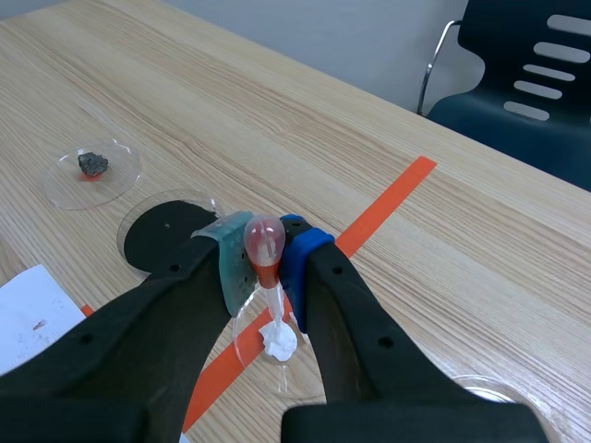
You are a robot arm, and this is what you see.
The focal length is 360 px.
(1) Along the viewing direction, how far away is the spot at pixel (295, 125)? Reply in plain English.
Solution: Maybe 40.8 centimetres.
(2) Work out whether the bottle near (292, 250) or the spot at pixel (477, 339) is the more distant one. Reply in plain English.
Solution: There isn't a bottle in this view.
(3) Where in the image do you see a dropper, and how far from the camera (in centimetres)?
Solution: (263, 238), 10.3 centimetres
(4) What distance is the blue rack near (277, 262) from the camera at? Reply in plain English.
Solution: I don't see a blue rack.
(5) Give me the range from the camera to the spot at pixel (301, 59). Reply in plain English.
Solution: Approximately 104.1 centimetres.
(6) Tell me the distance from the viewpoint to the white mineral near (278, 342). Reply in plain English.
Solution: Roughly 24.4 centimetres.
